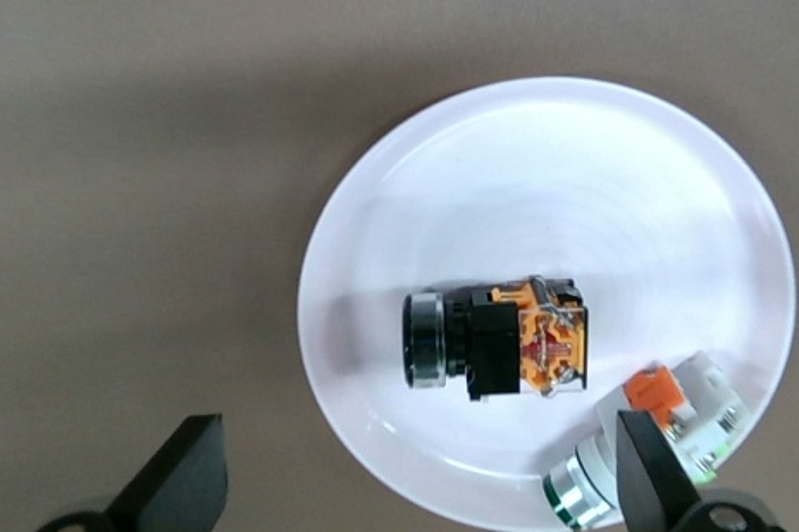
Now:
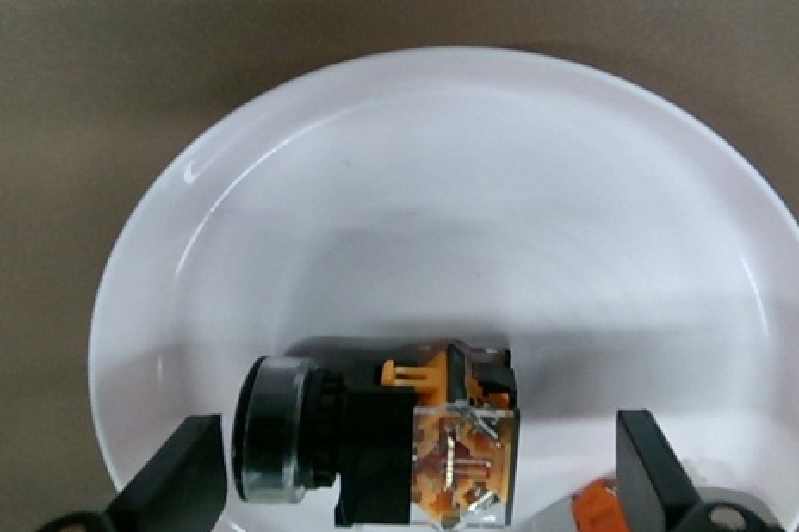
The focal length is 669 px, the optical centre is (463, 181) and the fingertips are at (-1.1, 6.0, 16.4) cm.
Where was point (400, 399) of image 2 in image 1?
[507, 308]
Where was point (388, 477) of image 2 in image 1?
[505, 359]
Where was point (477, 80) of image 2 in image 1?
[538, 98]
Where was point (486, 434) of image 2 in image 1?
[566, 325]
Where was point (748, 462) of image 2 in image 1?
[740, 344]
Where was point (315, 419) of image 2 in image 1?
[453, 327]
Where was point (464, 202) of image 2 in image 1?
[536, 179]
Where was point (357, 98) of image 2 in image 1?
[461, 118]
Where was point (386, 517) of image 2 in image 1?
[504, 388]
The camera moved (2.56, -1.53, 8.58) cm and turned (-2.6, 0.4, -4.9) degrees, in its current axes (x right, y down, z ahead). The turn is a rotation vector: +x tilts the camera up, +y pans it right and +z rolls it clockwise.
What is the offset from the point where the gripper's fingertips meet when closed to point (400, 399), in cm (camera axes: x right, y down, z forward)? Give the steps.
Match in image 1: (507, 308)
Lens distortion: small
Corrected for the turn = (507, 308) rotated by (2.6, -0.4, 4.9) degrees = (492, 280)
Parallax in y = 280 - 399 = -119 px
Pixels from centre = 280 - 181 = 99 px
Depth = (focal length × move down - pixels from centre × move ahead) / parallax = (669 × (-1.53) - 99 × 8.58) / (-119) = (-1023.57 - 849.42) / (-119) = -1872.99 / (-119) = 15.7 cm
Right of the camera = (x - centre x) × depth / focal length = (400 - 463) × 15.7 / 669 = -1.5 cm
Down from the camera = (y - centre y) × depth / focal length = (399 - 181) × 15.7 / 669 = 5.1 cm
Offset = (right, down, depth) - fingertips = (-1.5, 5.1, 15.7) - (-1.1, 6.0, 16.4) = (-0.4, -0.9, -0.7) cm
Between the fingers? yes
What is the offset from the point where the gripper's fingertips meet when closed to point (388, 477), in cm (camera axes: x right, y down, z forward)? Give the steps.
Match in image 1: (505, 359)
Lens distortion: small
Corrected for the turn = (505, 359) rotated by (2.6, -0.4, 4.9) degrees = (486, 330)
Parallax in y = 330 - 477 = -147 px
Pixels from centre = 330 - 181 = 149 px
Depth = (focal length × move down - pixels from centre × move ahead) / parallax = (669 × (-1.53) - 149 × 8.58) / (-147) = (-1023.57 - 1278.42) / (-147) = -2301.99 / (-147) = 15.7 cm
Right of the camera = (x - centre x) × depth / focal length = (388 - 463) × 15.7 / 669 = -1.8 cm
Down from the camera = (y - centre y) × depth / focal length = (477 - 181) × 15.7 / 669 = 6.9 cm
Offset = (right, down, depth) - fingertips = (-1.8, 6.9, 15.7) - (-1.1, 6.0, 16.4) = (-0.7, 0.9, -0.7) cm
Between the fingers? yes
